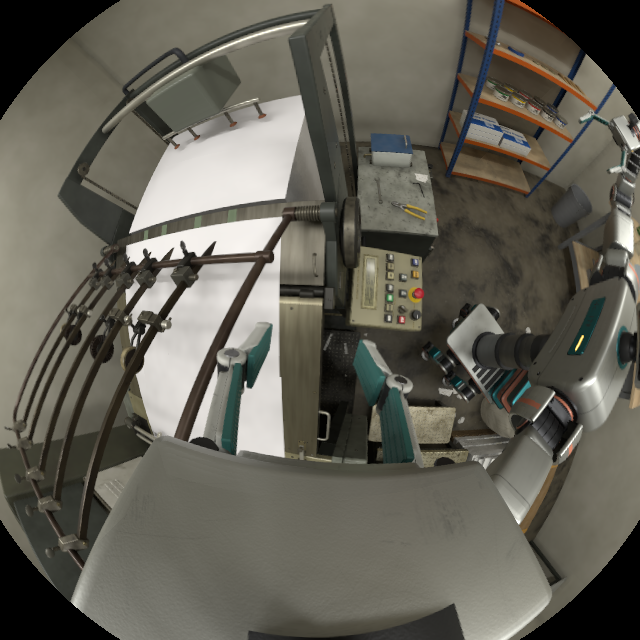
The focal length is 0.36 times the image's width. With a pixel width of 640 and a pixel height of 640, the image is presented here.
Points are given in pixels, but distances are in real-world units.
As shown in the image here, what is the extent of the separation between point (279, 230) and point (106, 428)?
1.451 ft

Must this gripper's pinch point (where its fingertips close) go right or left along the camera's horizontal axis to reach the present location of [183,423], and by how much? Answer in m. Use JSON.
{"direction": "left", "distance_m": 0.135}

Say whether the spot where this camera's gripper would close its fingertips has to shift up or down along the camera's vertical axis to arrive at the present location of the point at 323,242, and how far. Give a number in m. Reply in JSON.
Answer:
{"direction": "up", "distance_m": 0.205}

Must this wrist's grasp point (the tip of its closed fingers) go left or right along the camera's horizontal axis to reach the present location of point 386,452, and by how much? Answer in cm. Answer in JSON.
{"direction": "right", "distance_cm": 3.7}

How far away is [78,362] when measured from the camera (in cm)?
28.0

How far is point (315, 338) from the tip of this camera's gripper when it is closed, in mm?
376

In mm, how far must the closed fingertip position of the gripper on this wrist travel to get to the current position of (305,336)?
382

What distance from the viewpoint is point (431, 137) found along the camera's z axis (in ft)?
5.072

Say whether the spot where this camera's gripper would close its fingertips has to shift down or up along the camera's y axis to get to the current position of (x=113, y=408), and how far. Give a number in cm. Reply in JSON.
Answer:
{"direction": "down", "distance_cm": 10.1}

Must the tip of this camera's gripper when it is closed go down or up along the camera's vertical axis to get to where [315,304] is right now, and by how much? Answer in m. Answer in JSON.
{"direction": "up", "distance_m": 0.062}

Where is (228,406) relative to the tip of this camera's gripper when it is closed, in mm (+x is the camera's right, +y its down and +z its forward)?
(-33, 9, -89)

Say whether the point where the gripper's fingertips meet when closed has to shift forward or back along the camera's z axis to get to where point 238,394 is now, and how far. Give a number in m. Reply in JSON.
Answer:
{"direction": "back", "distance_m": 0.077}

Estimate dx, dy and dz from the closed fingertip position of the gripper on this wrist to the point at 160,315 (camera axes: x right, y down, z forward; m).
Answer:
(-0.259, -0.033, 0.141)

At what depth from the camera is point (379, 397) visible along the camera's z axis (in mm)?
142

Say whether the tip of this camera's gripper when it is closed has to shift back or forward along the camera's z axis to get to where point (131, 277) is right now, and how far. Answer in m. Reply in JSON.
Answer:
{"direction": "forward", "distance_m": 0.260}

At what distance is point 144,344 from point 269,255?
248mm

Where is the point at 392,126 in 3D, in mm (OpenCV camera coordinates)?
(693, -1849, 1538)

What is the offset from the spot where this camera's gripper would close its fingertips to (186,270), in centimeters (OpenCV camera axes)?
(-23.9, -11.6, 18.8)

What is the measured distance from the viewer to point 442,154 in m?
1.577

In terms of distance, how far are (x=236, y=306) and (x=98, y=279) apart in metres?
0.647
